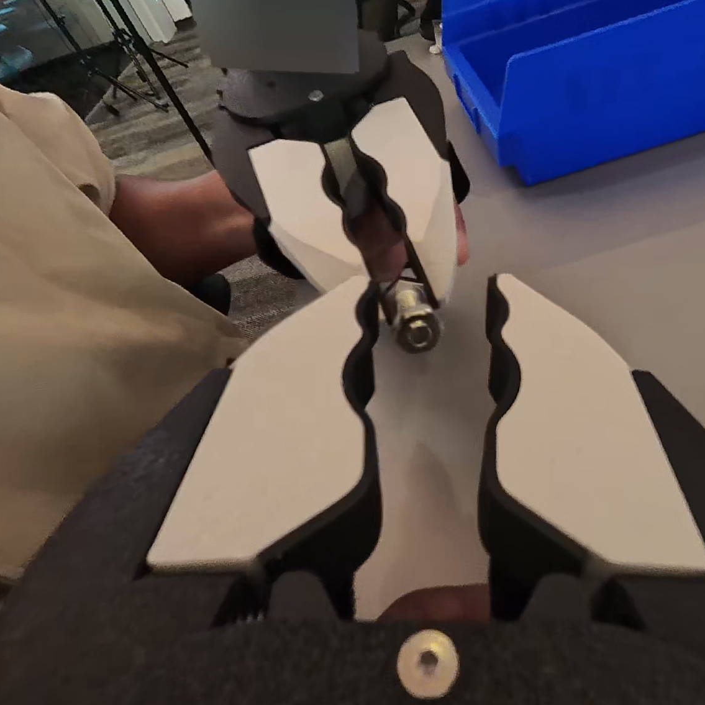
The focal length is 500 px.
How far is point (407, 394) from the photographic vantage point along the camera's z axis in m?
0.28

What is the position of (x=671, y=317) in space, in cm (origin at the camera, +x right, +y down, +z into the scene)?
(17.4, -1.9, 24.7)

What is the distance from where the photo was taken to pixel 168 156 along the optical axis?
8.749 feet

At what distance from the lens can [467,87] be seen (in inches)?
15.11

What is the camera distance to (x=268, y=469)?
78mm

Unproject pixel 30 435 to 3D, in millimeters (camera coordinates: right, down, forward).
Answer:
(-134, 34, 245)

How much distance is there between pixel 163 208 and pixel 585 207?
0.983ft

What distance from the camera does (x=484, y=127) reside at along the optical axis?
357 millimetres

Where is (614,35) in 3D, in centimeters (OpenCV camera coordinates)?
(15.9, -19.2, 26.8)

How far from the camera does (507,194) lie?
36.2 centimetres

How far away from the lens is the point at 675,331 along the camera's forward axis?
240 millimetres

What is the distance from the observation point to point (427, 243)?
0.16 m

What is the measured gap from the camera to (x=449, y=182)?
0.17 m
